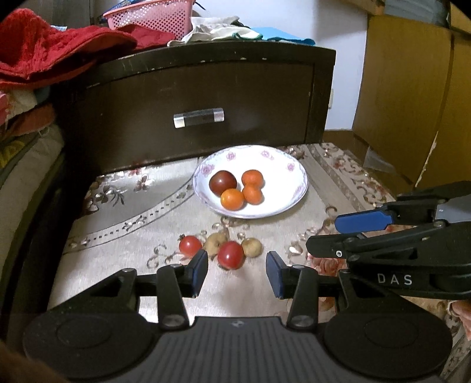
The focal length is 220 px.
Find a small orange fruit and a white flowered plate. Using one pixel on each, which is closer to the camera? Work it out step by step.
Small orange fruit: at (232, 200), depth ≈ 31.0 cm
White flowered plate: at (285, 176), depth ≈ 37.2 cm
Compare the depths: 31.0 < 37.2
Closer to the camera: small orange fruit
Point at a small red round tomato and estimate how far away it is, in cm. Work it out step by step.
Pixel: (231, 252)
Edge pixels: (230, 241), (230, 269)
Span in pixels = 269 − 241 = 28 px
Physical span ≈ 3.4 cm
Depth = focal length × physical span / span in pixels = 220 × 3.4 / 28 = 26.7 cm
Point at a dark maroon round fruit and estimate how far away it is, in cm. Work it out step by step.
Pixel: (223, 181)
Edge pixels: (210, 188), (234, 176)
Span in pixels = √((234 − 210)² + (188 − 176)²) = 27 px
Physical span ≈ 4.1 cm
Depth = focal length × physical span / span in pixels = 220 × 4.1 / 27 = 33.4 cm
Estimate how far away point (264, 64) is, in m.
0.331
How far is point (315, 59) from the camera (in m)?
0.332
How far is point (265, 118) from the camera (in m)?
0.411
